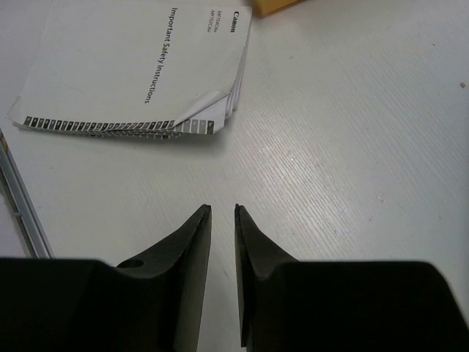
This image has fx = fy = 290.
**Question:** How far in the gripper's pointing direction does the white instruction booklet seen at <122, 67> lie beyond the fingertips in centimeters? Just the number.
**Answer:** 23.2

**Question:** Relative to my fingertips, how far to the side is the white instruction booklet seen at <122, 67> in centimeters? Just the number. Count left as positive.
**Answer:** 12.7

